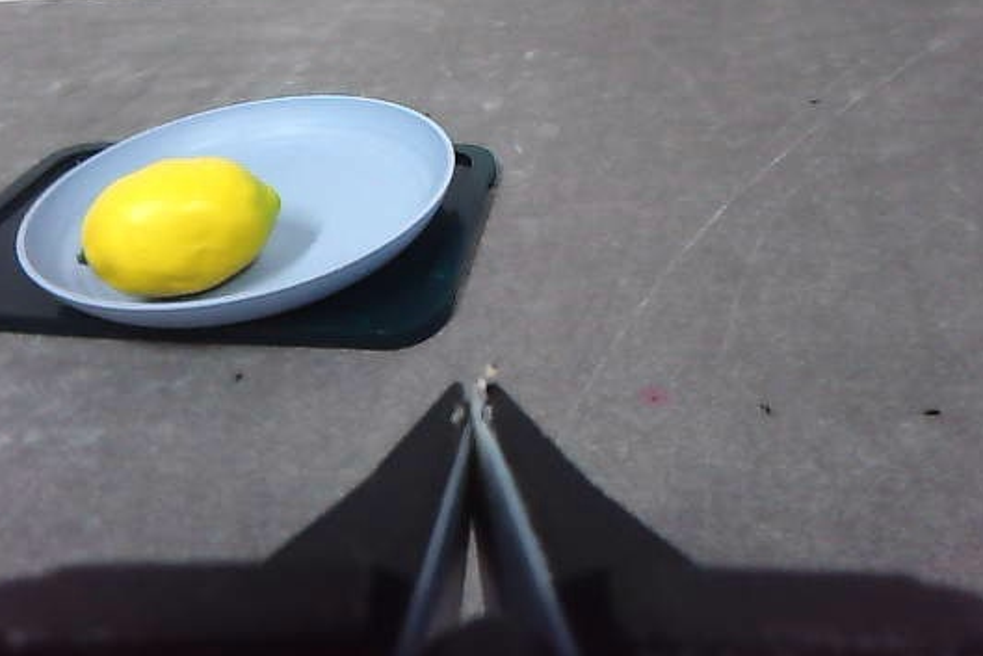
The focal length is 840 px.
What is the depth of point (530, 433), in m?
0.110
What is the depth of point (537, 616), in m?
0.081
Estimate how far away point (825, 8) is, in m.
0.598
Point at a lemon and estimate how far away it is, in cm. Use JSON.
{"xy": [181, 225], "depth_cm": 33.1}
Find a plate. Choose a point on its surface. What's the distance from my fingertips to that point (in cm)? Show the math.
Where the fingertips would meet: pixel (480, 443), depth ≈ 12.3 cm
Plate: pixel (357, 166), depth ≈ 43.7 cm
Ahead = object depth - fingertip depth = 43.7 - 12.3 = 31.4 cm
Right of the fingertips ≈ -6.2 cm
Down from the fingertips ≈ -7.0 cm
Total distance = sqrt(ahead^2 + right^2 + down^2) = sqrt(31.4^2 + (-6.2)^2 + (-7.0)^2) = 32.8 cm
